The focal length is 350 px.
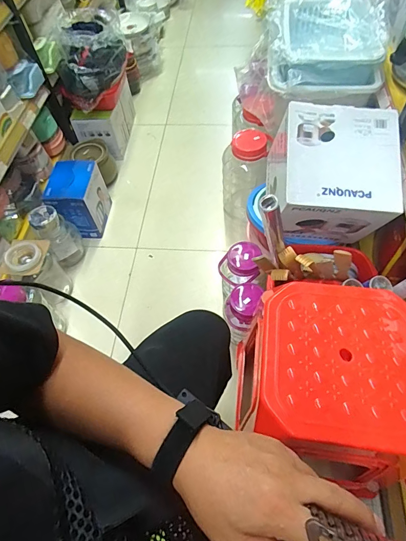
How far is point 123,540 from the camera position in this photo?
247 mm

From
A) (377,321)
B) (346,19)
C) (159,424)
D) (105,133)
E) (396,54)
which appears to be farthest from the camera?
(105,133)

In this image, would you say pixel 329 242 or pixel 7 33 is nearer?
pixel 329 242

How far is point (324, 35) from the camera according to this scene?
110.8 centimetres

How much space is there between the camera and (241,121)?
4.685 feet

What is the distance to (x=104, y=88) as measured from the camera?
148.4 centimetres

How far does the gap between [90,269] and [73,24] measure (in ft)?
3.370

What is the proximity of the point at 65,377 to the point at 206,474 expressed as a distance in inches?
6.08

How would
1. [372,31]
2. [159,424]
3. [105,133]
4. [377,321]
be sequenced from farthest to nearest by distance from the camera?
[105,133], [372,31], [377,321], [159,424]

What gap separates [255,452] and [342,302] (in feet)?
1.441

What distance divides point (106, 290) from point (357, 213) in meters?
0.940

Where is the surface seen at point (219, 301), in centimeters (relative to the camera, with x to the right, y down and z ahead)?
(6.2, 11.3, 129.2)

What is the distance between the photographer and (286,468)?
283 millimetres

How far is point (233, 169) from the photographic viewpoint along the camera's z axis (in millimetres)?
1421

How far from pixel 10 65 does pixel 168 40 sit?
154.6 cm

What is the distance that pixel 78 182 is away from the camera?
1.355 meters

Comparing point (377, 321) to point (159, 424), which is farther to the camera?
point (377, 321)

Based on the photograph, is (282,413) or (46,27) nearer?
(282,413)

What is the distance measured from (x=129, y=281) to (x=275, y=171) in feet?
2.292

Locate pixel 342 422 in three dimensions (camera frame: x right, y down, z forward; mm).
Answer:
(218, 238, 551)

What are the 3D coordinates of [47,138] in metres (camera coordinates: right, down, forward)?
(-0.656, -0.558, 1.481)

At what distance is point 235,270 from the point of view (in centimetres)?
114.0

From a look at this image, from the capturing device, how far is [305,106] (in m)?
0.867
